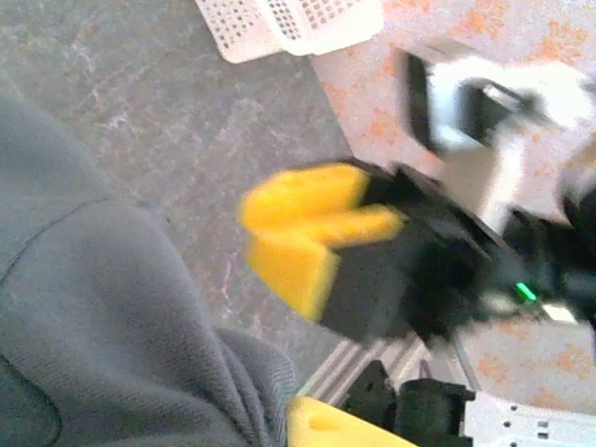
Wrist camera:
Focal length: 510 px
Can you see whether the spot at (x=428, y=364) or the spot at (x=590, y=188) is farther from the camera?
A) the spot at (x=590, y=188) B) the spot at (x=428, y=364)
B
Can you see whether the spot at (x=435, y=407) or the spot at (x=286, y=12) is farther from the camera?
A) the spot at (x=286, y=12) B) the spot at (x=435, y=407)
A
Can you see whether the spot at (x=364, y=75) or the spot at (x=385, y=302) is farther from the camera?
A) the spot at (x=364, y=75) B) the spot at (x=385, y=302)
A
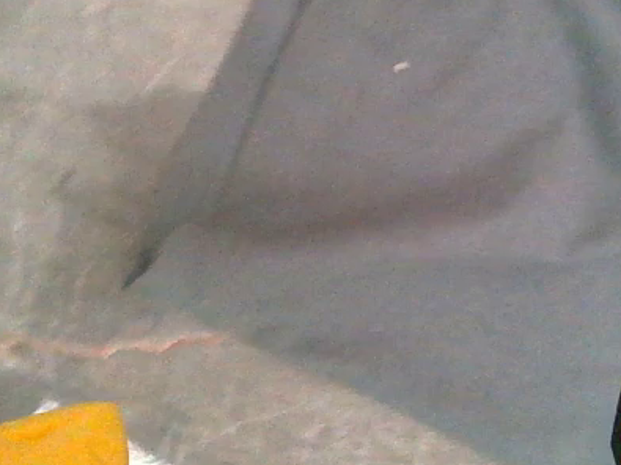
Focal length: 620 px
Can you see whether the spot at (x=107, y=134) or the spot at (x=613, y=24) is farther from the camera?
A) the spot at (x=107, y=134) B) the spot at (x=613, y=24)
B
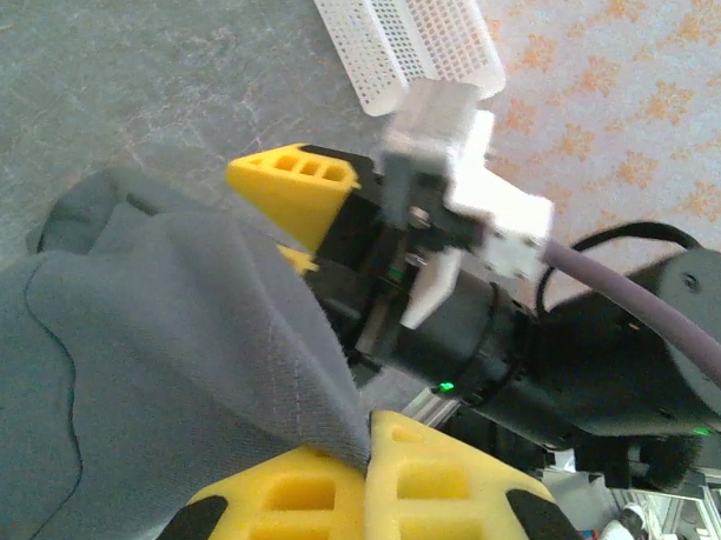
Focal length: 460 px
Can you see whether the spot at (x=217, y=107) or the spot at (x=628, y=440) is farther from the camera?
A) the spot at (x=217, y=107) B) the spot at (x=628, y=440)
A
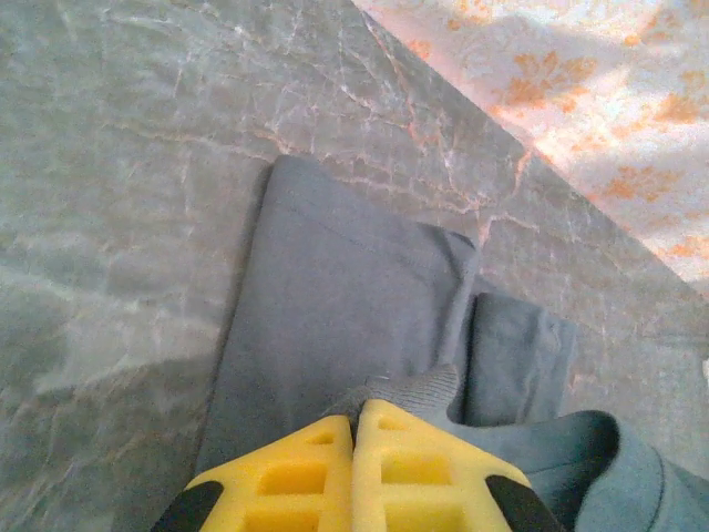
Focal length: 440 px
Can you see whether the spot at (x=247, y=256) or the spot at (x=153, y=509) is farther from the camera?
A) the spot at (x=153, y=509) B) the spot at (x=247, y=256)
B
